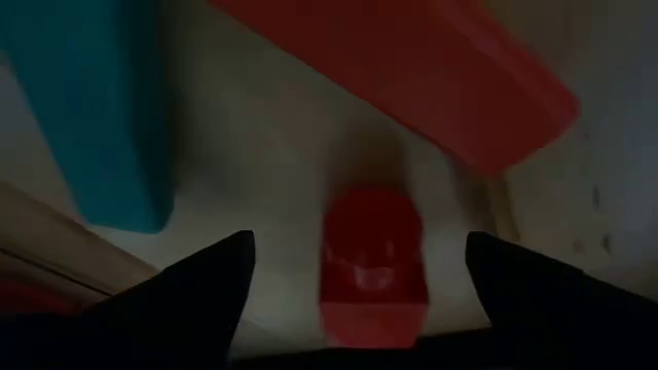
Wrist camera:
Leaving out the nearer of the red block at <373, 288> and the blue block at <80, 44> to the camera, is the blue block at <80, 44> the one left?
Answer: no
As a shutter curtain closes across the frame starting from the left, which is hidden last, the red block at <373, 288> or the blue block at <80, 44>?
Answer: the red block
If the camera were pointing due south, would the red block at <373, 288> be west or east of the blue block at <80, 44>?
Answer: west
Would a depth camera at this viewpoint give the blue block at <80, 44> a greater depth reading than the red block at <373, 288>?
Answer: no
